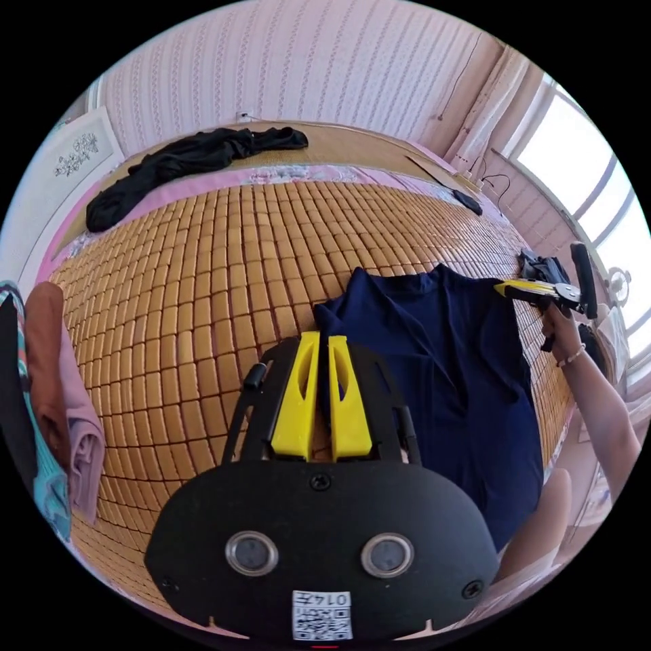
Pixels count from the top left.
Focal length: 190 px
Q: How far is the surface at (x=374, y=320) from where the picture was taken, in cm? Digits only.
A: 27.0
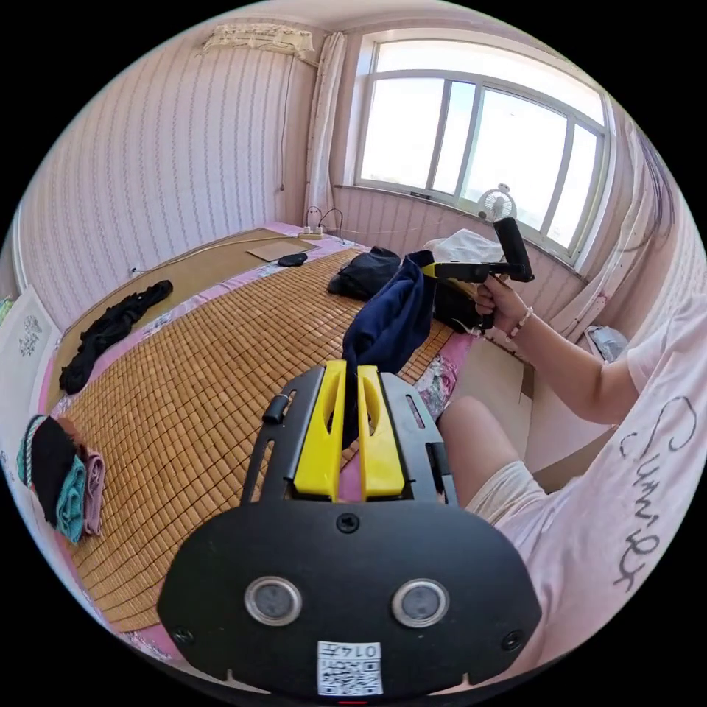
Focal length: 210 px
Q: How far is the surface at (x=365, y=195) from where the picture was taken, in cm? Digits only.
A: 166.3
